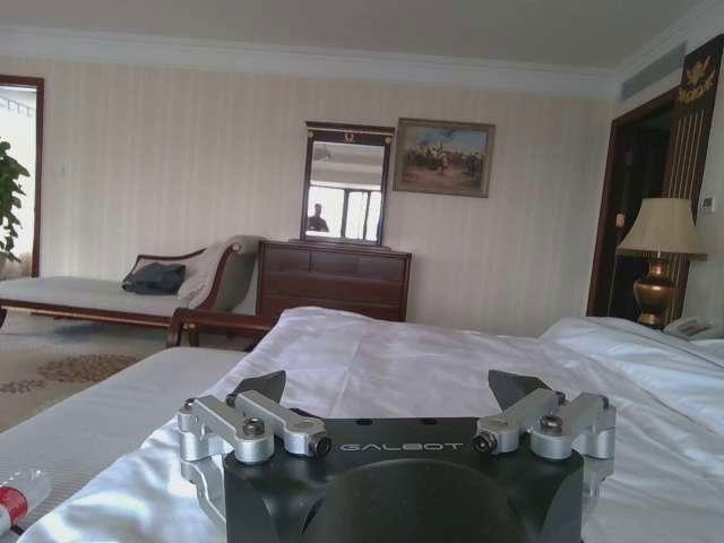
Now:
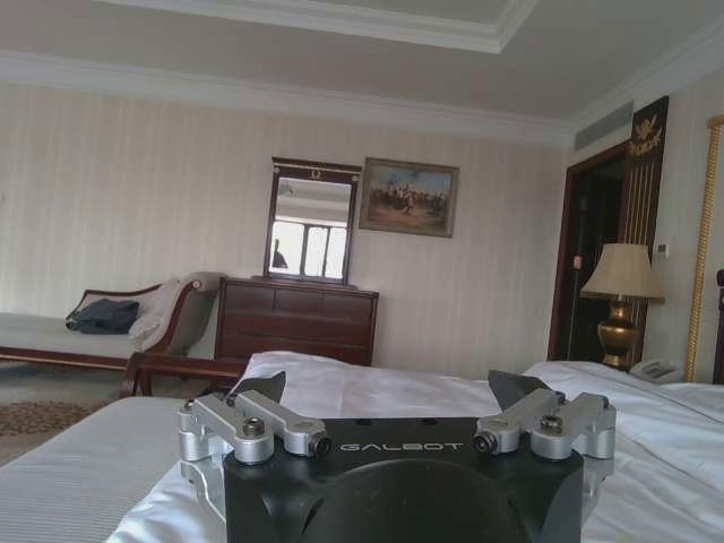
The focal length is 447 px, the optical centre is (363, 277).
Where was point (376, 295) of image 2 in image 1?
[409, 256]
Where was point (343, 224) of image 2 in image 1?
[379, 187]
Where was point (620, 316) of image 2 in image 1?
[658, 273]
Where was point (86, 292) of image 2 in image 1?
[139, 257]
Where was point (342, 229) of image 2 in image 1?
[379, 192]
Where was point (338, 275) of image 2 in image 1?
[373, 237]
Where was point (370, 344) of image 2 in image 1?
[403, 303]
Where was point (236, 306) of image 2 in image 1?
[275, 267]
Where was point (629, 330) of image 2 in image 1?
[667, 288]
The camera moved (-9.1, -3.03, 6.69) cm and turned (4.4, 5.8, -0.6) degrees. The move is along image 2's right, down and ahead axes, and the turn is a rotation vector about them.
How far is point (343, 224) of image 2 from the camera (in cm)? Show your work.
Same point in image 1: (379, 187)
Lens distortion: small
Corrected for the turn = (379, 187) rotated by (-4.4, -5.8, 0.6) degrees = (335, 222)
Disparity in x = 335 - 343 = -8 px, too small to triangulate
Depth ~ 368.2 cm
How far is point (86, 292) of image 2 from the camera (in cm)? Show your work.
Same point in image 1: (139, 257)
Lens distortion: small
Corrected for the turn = (139, 257) rotated by (-4.4, -5.8, 0.6) degrees = (79, 288)
Disparity in x = 79 - 86 = -7 px, too small to triangulate
Depth ~ 357.0 cm
